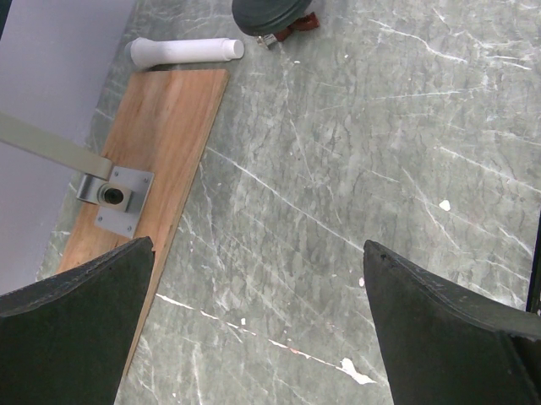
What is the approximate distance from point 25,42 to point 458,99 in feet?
2.155

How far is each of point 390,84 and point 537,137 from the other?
0.493 feet

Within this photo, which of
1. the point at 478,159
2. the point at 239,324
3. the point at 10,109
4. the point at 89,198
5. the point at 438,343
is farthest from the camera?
the point at 10,109

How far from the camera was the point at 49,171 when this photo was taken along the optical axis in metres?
0.650

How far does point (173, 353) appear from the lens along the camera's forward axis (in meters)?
0.446

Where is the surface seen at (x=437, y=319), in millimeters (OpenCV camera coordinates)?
(38, 27, 83)

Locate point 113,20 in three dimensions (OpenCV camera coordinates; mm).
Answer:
(-306, -355, 709)

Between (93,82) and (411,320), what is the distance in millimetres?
749

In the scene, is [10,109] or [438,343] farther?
[10,109]

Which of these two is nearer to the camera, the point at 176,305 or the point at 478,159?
the point at 478,159

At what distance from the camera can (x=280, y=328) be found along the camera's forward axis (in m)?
0.386

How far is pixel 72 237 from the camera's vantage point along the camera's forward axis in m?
0.601

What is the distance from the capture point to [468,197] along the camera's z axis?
32.8 cm

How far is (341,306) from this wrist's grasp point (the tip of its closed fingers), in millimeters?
239

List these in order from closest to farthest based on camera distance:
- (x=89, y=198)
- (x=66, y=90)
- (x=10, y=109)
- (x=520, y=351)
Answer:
(x=520, y=351)
(x=89, y=198)
(x=10, y=109)
(x=66, y=90)

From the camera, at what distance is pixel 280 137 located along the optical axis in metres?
0.455

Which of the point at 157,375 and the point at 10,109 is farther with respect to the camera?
the point at 10,109

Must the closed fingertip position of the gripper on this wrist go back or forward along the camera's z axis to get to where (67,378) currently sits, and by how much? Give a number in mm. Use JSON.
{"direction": "back", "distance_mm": 61}

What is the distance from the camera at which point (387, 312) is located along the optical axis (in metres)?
0.118

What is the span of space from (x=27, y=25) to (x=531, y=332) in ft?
2.504

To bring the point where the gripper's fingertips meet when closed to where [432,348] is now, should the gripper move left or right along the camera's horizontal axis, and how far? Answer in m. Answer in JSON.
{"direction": "right", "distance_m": 0.044}

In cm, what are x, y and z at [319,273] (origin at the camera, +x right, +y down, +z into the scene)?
(5.2, 7.4, 38.0)

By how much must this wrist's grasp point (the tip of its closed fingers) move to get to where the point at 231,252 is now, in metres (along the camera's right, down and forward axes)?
(-0.042, 0.043, 0.295)

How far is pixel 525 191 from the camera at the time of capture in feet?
1.009

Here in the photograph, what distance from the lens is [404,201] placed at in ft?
1.169

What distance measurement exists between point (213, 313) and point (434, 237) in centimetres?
26.0
